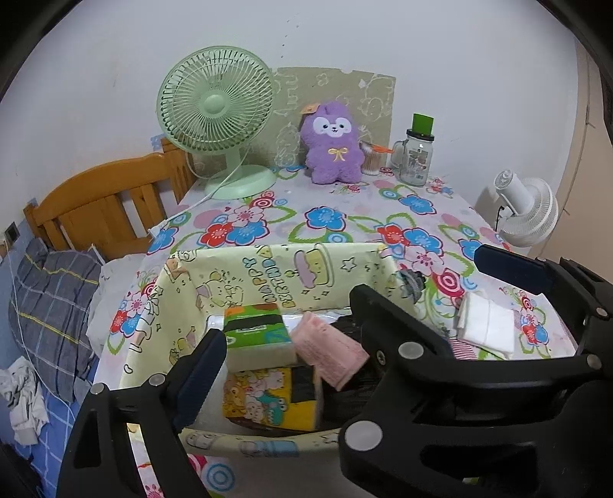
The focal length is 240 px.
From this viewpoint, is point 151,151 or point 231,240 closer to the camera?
point 231,240

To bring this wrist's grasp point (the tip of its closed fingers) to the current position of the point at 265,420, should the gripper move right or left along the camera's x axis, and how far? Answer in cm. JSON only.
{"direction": "left", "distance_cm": 3.0}

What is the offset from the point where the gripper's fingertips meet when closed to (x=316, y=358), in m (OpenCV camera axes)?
(0.007, 0.041, 0.057)

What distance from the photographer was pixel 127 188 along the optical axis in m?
0.54

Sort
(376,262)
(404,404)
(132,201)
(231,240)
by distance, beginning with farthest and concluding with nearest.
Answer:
(132,201)
(231,240)
(376,262)
(404,404)

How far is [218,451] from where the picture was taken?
0.275 ft

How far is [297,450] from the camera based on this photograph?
0.09 m

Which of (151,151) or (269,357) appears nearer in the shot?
(269,357)

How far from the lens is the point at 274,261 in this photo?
0.20 metres

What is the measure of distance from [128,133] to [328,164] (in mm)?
596

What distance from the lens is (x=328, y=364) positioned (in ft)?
0.58

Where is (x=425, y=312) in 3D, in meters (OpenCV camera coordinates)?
(0.146, 0.055, 0.264)

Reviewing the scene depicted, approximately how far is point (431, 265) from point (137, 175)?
2.525 ft

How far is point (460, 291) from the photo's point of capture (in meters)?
0.29

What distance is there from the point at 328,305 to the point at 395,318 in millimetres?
165

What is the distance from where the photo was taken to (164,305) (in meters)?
0.17

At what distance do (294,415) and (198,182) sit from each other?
0.61 metres

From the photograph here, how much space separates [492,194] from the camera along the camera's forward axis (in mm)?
724

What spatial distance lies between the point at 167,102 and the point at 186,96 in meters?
0.04

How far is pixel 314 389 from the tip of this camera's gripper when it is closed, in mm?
56

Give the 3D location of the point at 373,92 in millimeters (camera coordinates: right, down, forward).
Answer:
(176, -475, 491)

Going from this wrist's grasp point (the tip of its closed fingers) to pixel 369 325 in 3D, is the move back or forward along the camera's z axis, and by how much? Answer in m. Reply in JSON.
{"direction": "back", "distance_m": 0.051}

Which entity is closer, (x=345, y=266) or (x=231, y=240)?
(x=345, y=266)

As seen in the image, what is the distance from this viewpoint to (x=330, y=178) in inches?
20.16

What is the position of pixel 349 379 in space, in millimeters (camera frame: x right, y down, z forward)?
(31, 84, 162)

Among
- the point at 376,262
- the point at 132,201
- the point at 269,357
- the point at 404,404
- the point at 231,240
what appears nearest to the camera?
the point at 404,404

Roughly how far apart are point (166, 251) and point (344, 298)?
313mm
